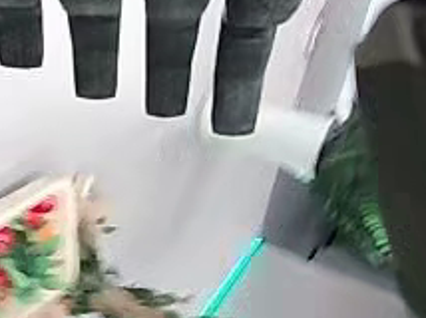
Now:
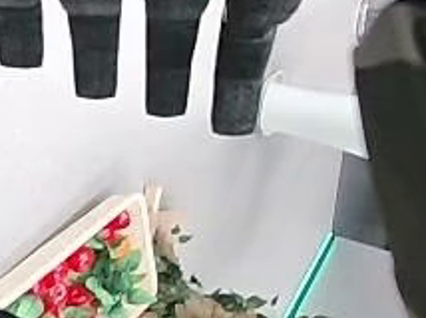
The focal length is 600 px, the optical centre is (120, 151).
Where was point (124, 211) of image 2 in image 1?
[49, 196]
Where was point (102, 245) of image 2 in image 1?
[23, 227]
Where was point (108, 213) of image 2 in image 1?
[32, 196]
